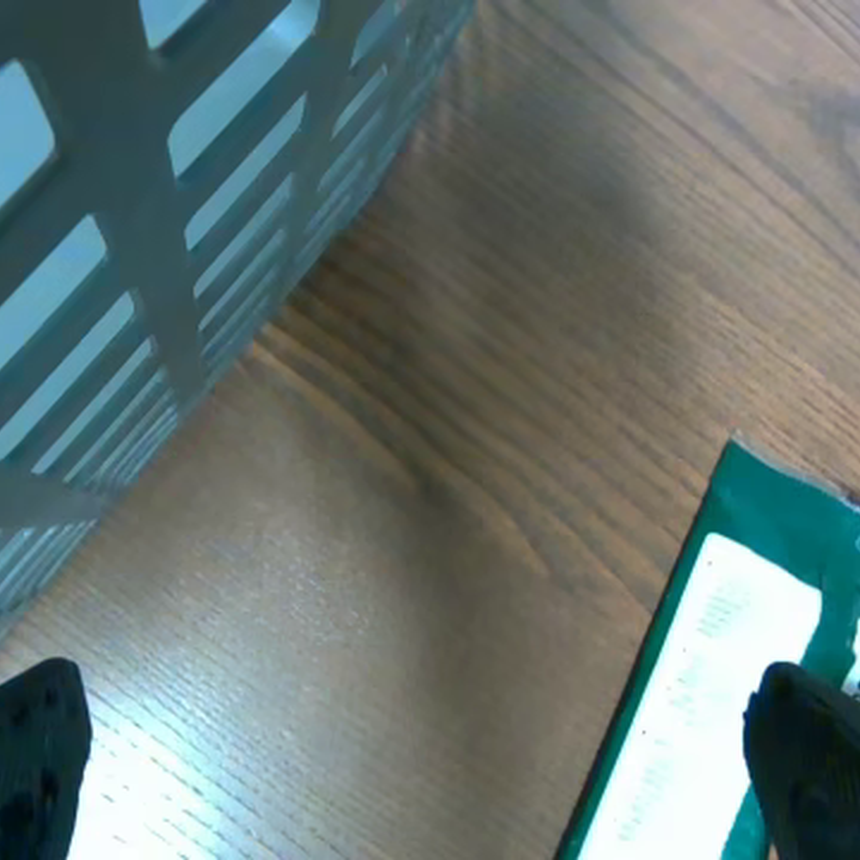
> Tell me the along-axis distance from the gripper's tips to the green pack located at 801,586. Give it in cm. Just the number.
17.5
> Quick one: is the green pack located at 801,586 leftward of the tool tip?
No
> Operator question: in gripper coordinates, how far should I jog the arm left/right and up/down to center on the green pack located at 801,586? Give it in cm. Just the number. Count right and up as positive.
15.3, -11.6
